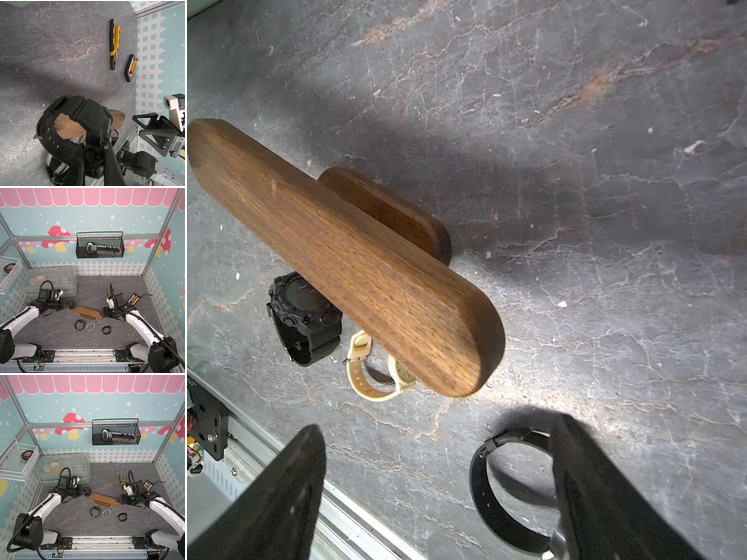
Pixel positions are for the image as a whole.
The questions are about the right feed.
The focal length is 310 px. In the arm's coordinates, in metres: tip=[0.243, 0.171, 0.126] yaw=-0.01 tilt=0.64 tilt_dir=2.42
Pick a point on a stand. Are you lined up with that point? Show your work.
Stand: pixel (339, 251)
Where the gripper would land if lowered straight down: (526, 346)
Offset right in the image ≈ -0.074 m
Offset up in the image ≈ 0.055 m
Image right, in the arm's axes = (cos(yaw), sin(yaw)) = (cos(-0.01), sin(-0.01)) = (1.000, -0.010)
Image up, in the arm's axes = (-sin(yaw), cos(yaw)) = (0.010, 1.000)
Move = offset right × image right + offset up × image up = -0.074 × (1.000, -0.010) + 0.055 × (0.010, 1.000) = (-0.073, 0.056) m
Goal = tip + move = (0.243, 0.171) + (-0.073, 0.056) = (0.170, 0.227) m
Distance to move = √((-0.073)² + 0.056²) = 0.092 m
Lined up (within 0.02 m)? 0.092 ≥ 0.02, so no
